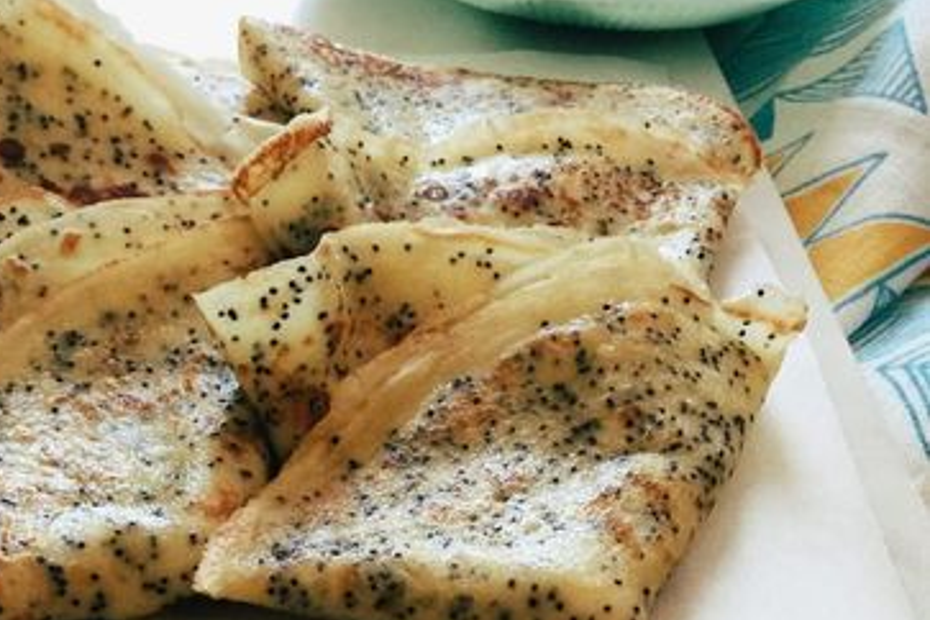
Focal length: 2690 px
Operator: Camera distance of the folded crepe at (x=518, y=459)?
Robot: 21.6 in
